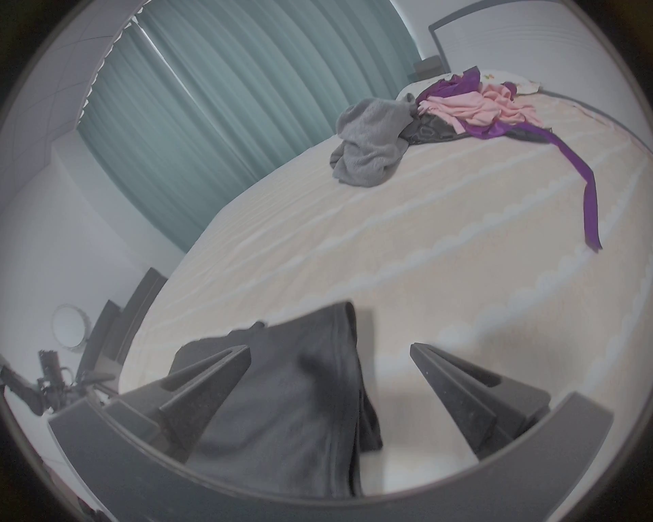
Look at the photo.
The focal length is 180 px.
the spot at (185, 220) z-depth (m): 1.727
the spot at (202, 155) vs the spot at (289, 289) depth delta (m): 1.043
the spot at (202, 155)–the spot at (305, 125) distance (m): 0.973
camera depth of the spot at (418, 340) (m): 0.106
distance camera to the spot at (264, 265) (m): 0.275
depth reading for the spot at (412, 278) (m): 0.138
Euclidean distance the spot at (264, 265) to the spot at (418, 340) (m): 0.239
